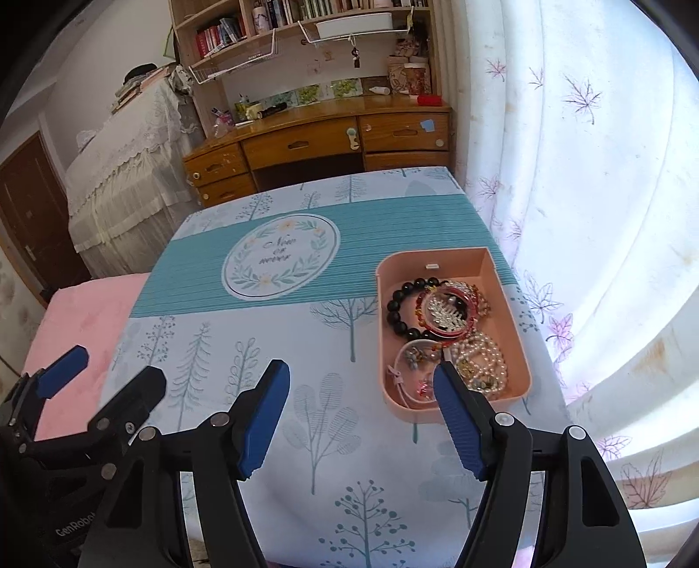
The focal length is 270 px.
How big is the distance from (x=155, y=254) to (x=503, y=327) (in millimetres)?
1738

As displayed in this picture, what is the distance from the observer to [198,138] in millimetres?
1052

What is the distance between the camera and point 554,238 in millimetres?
331

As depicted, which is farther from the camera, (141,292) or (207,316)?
(141,292)

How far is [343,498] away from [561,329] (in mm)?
462

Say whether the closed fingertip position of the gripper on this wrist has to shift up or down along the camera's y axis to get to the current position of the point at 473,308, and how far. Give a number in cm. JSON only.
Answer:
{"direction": "up", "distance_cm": 2.8}

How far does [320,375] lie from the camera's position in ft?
0.878

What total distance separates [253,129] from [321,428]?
118.4 centimetres

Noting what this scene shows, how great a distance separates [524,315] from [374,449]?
223mm

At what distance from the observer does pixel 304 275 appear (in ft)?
1.196

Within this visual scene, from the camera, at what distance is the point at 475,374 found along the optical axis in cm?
23.6

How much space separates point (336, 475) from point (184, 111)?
158.4 centimetres

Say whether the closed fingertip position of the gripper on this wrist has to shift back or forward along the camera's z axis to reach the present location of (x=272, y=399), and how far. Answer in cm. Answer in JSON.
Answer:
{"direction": "back", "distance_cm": 3.8}

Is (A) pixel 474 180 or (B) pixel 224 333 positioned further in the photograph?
(A) pixel 474 180

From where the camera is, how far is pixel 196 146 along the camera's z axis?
3.450ft

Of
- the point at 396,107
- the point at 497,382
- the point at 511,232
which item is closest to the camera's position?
the point at 497,382

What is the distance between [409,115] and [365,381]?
934 millimetres

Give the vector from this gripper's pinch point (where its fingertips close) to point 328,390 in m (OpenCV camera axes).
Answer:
(-0.033, 0.053, 0.126)

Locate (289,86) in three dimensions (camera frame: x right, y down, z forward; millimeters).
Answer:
(-397, -1194, 1106)

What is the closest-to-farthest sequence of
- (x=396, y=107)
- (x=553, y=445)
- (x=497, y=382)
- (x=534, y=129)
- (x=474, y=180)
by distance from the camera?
1. (x=553, y=445)
2. (x=497, y=382)
3. (x=534, y=129)
4. (x=474, y=180)
5. (x=396, y=107)

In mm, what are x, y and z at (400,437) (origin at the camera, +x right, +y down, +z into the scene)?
(36, 122, 217)

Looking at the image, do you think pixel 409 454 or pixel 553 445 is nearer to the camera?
pixel 553 445

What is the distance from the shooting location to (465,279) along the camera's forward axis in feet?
1.043

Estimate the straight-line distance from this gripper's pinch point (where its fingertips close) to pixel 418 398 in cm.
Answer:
13.1

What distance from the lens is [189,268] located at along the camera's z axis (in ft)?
1.424

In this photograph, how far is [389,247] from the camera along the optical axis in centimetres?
37.8

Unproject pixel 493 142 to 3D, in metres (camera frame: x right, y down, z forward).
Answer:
(0.346, -0.409, 0.545)
